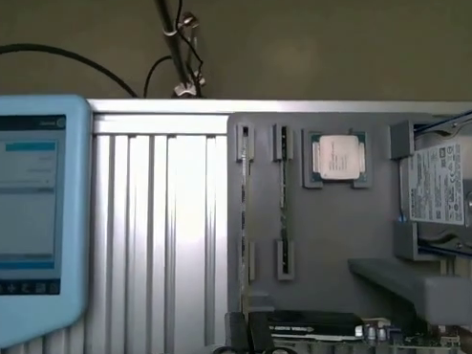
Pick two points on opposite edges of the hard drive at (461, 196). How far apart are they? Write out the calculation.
Actual size ≈ 10.3 cm
Opposite edges: (461, 116), (461, 254)
Size in the image = 254 - 116 = 138 px
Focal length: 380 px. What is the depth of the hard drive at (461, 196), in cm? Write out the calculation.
Distance from the camera = focal length · actual size / size in the image = 380 · 10.3 / 138 = 28.4 cm
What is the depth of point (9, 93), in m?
1.248
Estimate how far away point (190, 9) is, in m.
1.290
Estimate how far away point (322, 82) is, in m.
1.264
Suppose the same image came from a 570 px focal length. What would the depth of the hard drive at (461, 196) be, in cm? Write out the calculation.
Distance from the camera = focal length · actual size / size in the image = 570 · 10.3 / 138 = 42.5 cm
